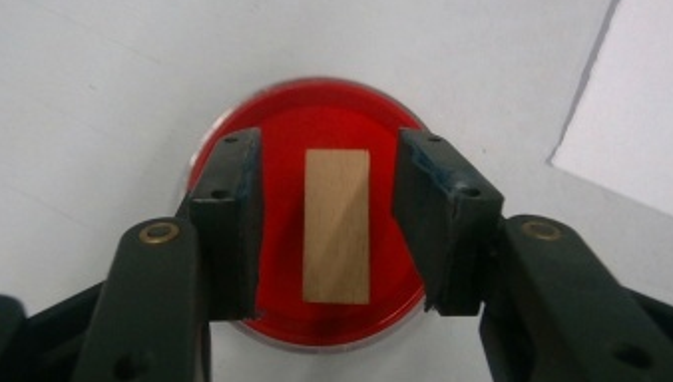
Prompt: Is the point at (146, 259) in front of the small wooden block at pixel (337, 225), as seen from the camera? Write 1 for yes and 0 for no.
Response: 1

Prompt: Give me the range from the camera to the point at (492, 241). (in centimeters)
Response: 7.8

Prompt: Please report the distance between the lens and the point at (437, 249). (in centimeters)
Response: 8.2

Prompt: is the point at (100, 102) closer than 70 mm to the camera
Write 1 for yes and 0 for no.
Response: 0

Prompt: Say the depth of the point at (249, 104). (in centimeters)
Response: 12.6

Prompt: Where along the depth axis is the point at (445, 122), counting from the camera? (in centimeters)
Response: 14.3

